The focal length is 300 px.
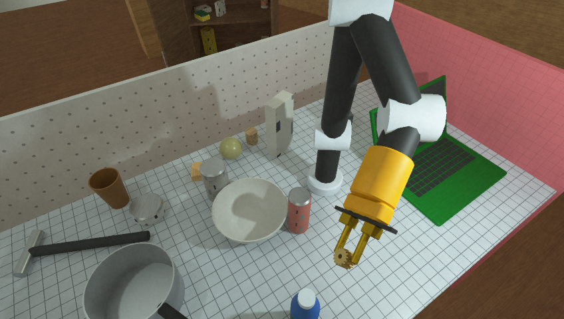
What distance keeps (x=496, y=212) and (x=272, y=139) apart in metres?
0.638

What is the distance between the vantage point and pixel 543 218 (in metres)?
1.629

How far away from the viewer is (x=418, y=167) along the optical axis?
89.1cm

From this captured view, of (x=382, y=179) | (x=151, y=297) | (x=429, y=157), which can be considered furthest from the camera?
(x=429, y=157)

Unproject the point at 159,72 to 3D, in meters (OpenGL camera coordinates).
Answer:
(-0.422, 0.300, -1.037)

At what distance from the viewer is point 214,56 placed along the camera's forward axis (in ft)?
3.648

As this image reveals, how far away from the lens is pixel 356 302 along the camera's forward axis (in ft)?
2.117

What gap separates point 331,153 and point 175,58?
1560 millimetres

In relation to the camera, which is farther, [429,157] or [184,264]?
[429,157]

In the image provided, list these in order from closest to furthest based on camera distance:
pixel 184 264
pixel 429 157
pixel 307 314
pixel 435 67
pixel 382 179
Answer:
pixel 382 179
pixel 307 314
pixel 184 264
pixel 429 157
pixel 435 67

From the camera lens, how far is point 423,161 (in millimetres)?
904

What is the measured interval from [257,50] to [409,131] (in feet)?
2.924

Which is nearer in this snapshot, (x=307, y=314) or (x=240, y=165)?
(x=307, y=314)

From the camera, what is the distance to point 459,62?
0.927m

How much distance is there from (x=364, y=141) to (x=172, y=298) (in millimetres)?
708

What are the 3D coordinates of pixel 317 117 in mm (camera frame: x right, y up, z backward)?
(127, 151, -1071)

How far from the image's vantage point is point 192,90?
114.9cm

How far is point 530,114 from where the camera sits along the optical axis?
0.821 metres

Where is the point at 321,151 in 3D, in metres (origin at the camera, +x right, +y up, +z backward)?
(0.098, 0.021, -0.745)

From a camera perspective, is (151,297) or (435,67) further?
(435,67)

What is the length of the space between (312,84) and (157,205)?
999 mm

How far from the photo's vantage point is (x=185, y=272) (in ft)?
2.271

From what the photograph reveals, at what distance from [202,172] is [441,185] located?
25.78 inches
